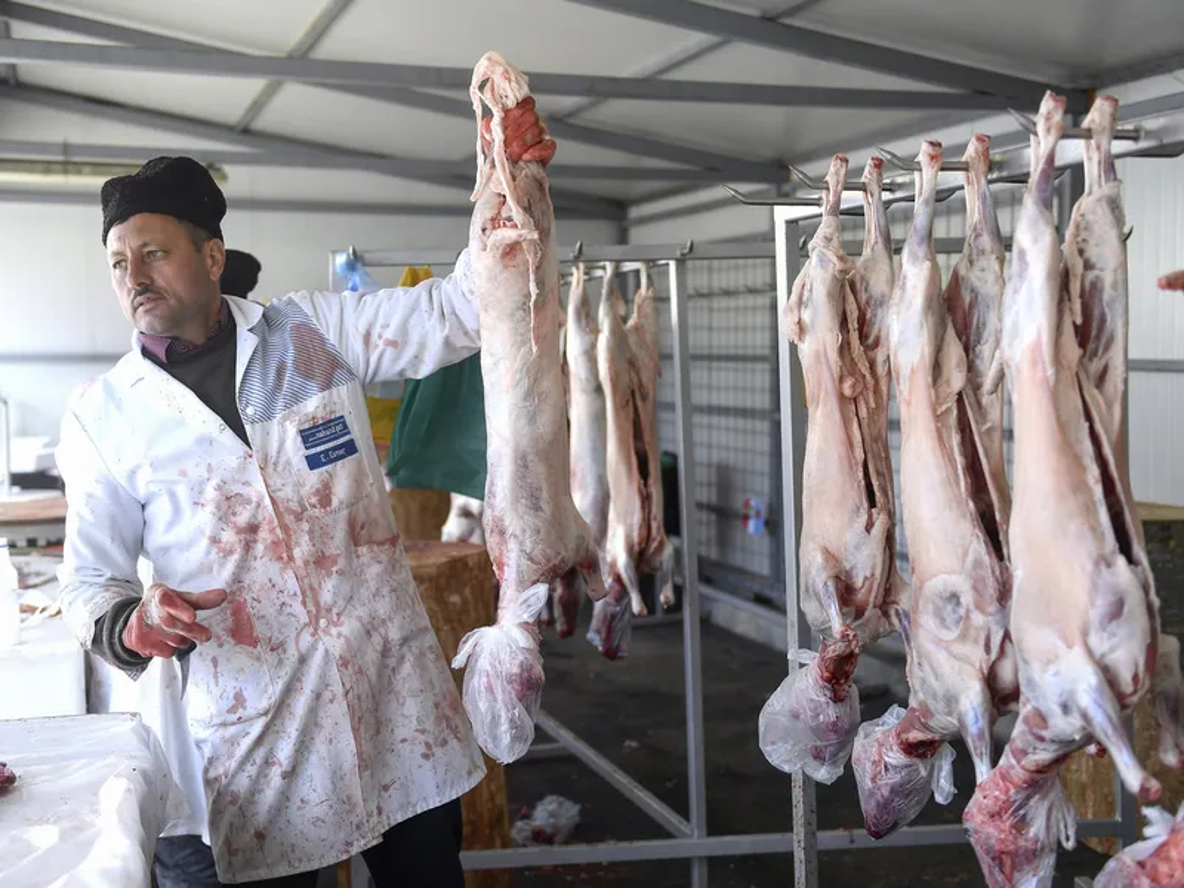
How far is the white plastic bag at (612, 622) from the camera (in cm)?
434.0
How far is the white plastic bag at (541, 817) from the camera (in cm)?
472.7
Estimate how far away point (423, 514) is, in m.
5.418
